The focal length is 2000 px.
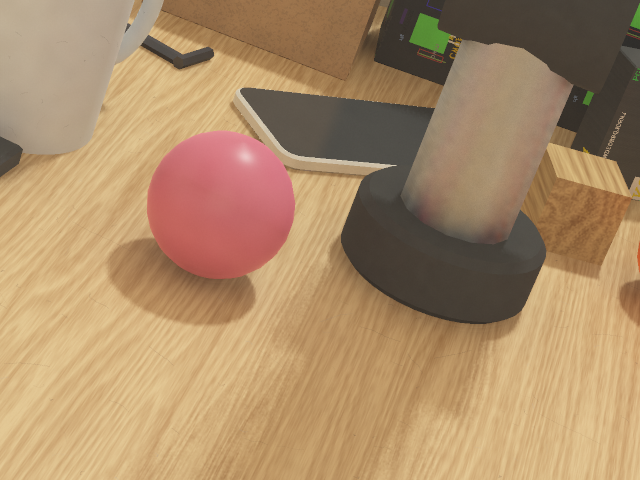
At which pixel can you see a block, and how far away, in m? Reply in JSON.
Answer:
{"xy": [577, 203], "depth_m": 1.042}

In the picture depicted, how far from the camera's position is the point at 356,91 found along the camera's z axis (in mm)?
1160

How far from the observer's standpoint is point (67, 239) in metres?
0.898

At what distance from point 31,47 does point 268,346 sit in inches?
7.24

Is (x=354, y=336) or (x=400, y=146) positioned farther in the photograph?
(x=400, y=146)

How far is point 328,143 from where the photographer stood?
1.062 metres

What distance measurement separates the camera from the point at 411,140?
3.617 ft

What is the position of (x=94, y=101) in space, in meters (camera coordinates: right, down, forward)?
(-0.109, -0.067, 0.968)

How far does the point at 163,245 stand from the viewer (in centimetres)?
88.9

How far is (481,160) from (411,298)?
7.3 centimetres

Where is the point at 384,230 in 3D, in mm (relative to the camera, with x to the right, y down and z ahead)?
(30, -4, 941)

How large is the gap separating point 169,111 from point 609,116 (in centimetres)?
25.2

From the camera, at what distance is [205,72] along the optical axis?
1112 millimetres

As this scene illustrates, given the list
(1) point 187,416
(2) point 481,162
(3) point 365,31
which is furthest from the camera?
(3) point 365,31

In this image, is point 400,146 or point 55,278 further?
point 400,146

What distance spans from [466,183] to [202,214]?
0.451 ft

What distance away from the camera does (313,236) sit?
981mm

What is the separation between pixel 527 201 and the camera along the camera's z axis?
1.072 m
